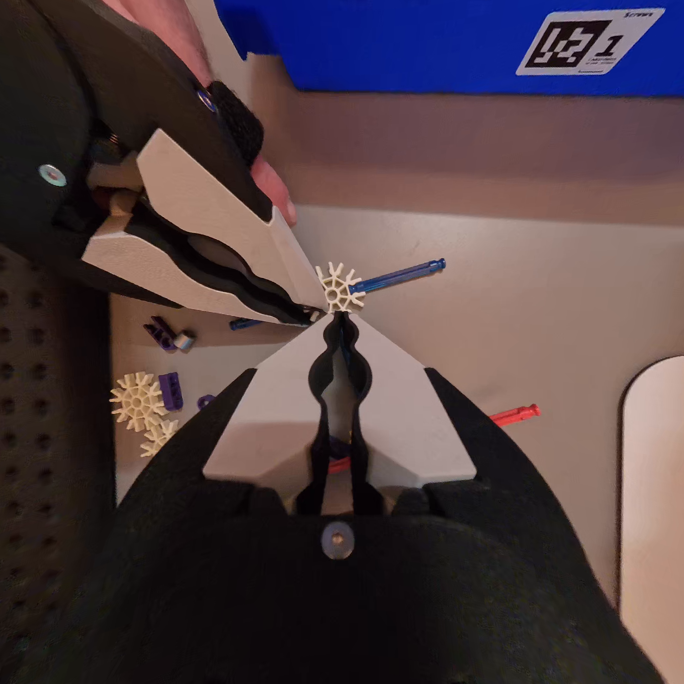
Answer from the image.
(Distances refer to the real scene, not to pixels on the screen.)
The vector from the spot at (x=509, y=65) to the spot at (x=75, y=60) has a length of 16.9 centimeters.
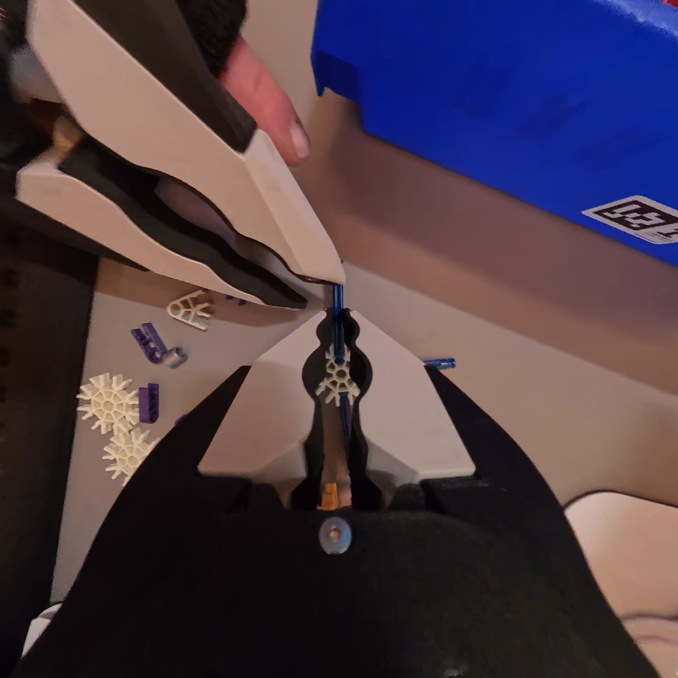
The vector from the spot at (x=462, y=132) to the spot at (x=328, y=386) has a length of 13.5 centimeters.
